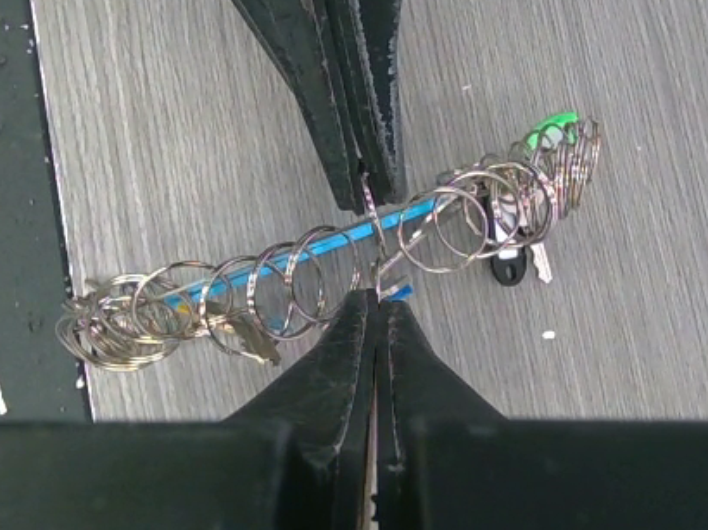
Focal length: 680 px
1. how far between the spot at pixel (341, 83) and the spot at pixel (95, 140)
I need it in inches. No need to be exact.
7
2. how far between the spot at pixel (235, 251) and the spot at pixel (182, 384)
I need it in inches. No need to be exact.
2
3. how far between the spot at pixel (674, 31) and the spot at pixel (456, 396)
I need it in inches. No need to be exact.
11
